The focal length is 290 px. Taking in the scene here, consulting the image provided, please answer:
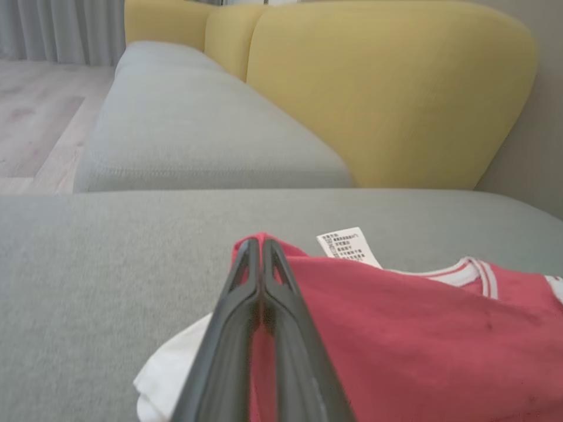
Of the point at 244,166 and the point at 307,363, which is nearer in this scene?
the point at 307,363

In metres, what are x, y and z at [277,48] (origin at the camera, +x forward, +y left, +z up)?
(1.122, 0.016, 0.623)

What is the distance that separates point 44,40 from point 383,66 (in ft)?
11.56

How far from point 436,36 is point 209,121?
0.47 metres

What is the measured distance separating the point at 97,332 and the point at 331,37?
2.935 ft

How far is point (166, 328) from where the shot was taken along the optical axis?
181mm

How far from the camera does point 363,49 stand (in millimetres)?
701

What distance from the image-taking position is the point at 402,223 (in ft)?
1.21

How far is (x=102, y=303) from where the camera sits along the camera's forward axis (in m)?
0.19

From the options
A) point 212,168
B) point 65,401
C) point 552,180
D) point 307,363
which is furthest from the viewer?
point 552,180

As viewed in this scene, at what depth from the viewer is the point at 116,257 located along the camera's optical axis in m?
0.23

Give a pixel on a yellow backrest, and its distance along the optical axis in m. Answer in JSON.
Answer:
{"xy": [387, 88], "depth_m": 0.632}

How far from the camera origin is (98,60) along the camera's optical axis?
2.90 metres

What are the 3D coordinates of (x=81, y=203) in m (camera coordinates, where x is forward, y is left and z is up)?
(0.298, 0.221, 0.009)

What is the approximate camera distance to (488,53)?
543 millimetres

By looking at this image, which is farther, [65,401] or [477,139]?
[477,139]

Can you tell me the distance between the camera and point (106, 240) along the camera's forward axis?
245 mm

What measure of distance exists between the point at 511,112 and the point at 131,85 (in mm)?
992
